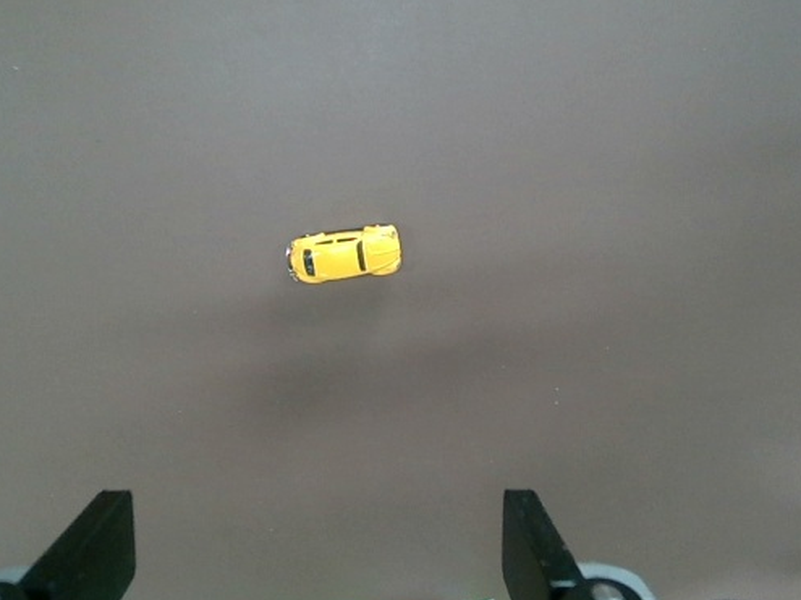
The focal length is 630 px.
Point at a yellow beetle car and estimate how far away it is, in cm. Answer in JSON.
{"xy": [324, 256], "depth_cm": 58.9}
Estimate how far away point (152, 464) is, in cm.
66.9
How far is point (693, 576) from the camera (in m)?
0.69
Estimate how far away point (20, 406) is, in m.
0.66
